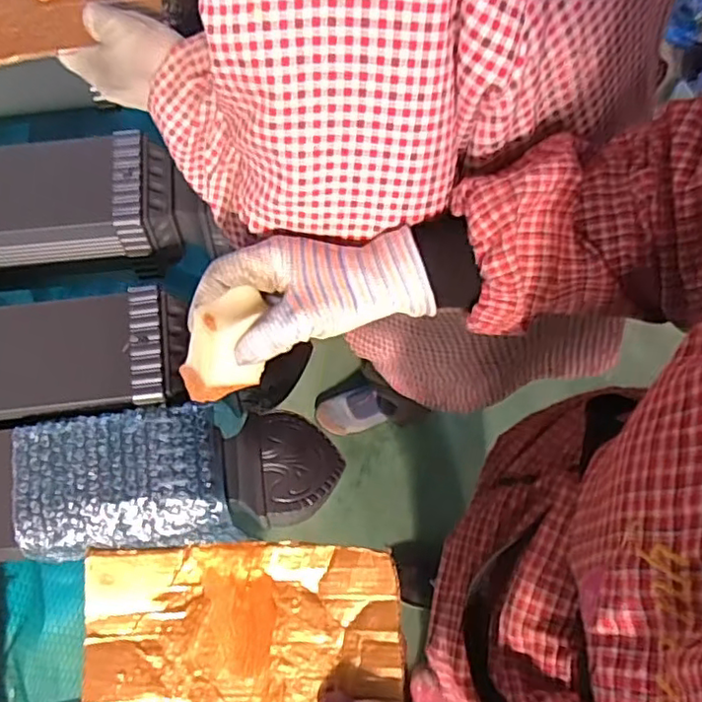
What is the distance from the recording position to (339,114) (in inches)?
13.79

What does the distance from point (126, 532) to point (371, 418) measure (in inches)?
32.58

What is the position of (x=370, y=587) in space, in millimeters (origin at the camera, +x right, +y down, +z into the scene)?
(8, 127, 325)

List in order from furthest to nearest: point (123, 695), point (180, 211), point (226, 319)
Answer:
point (180, 211), point (226, 319), point (123, 695)

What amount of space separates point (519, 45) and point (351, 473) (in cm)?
99.2

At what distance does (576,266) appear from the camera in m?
0.367

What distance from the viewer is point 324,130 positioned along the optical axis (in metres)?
0.355

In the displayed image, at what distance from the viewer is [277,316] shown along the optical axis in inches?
14.63

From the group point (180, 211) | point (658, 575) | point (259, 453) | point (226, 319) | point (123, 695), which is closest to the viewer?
point (658, 575)

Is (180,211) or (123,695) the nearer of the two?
(123,695)

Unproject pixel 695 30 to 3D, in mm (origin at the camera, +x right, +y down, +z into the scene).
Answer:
(765, -716, 1618)

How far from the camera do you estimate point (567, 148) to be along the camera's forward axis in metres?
0.375

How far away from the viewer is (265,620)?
0.322 meters

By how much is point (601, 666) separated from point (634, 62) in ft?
1.208

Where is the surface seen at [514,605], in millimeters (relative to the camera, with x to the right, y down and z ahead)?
(88, 143, 346)

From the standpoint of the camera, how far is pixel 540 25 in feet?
1.159

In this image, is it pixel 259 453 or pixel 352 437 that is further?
pixel 352 437

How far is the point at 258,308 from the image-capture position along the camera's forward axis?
0.393m

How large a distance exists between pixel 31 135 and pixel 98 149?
0.701 feet

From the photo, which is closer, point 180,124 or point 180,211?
point 180,124

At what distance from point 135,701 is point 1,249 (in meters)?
0.444

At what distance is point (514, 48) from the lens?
347 mm

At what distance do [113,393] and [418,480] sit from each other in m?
0.872
